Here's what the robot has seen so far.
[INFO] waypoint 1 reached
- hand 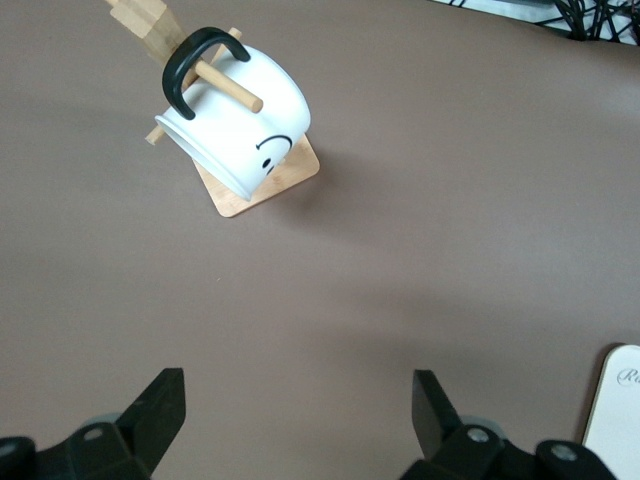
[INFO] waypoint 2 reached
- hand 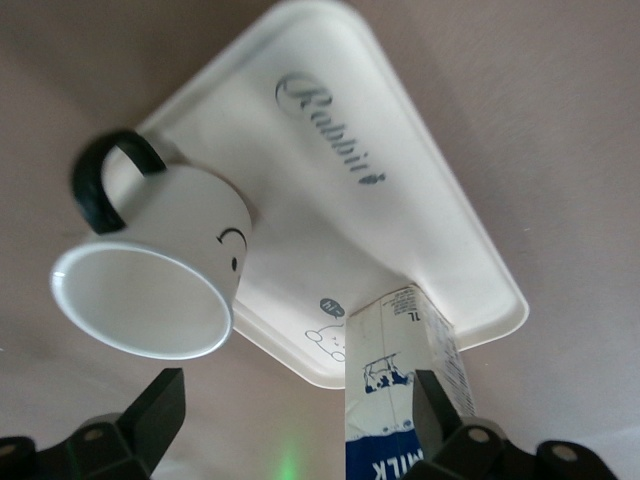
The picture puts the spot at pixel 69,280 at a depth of 20.1 centimetres.
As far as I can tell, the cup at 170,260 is 18.5 centimetres from the camera.
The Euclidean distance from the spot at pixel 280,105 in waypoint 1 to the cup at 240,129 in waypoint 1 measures 3.5 centimetres.
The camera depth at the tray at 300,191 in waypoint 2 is 25.9 centimetres.
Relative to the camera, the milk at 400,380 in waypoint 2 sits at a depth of 25.1 centimetres.
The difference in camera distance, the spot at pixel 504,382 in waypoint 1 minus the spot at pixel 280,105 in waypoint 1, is 28.6 centimetres.
